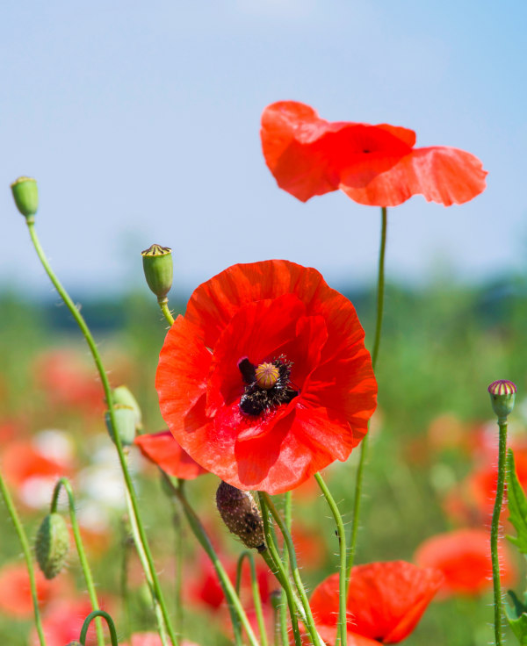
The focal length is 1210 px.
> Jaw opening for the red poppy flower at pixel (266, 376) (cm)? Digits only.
6.1
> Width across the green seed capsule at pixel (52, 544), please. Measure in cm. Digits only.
1.1
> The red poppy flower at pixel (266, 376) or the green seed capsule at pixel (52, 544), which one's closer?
red poppy flower
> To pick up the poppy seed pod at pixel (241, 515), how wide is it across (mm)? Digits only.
9
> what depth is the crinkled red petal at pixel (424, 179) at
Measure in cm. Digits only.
35.8
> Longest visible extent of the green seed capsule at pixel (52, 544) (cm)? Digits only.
2.1
